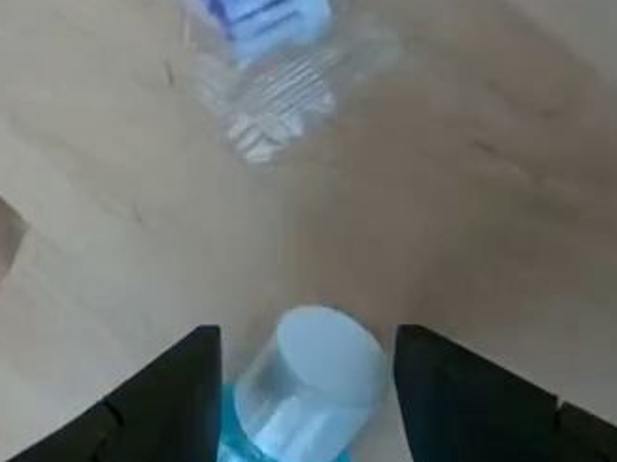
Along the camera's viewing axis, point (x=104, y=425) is 6.5 centimetres out.
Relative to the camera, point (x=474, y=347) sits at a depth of 11.5 centimetres.
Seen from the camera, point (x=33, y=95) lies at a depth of 12.4 centimetres.
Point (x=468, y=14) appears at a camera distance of 9.3 centimetres.
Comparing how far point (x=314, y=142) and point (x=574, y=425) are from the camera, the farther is point (x=314, y=142).
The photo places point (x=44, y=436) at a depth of 17.2 centimetres.
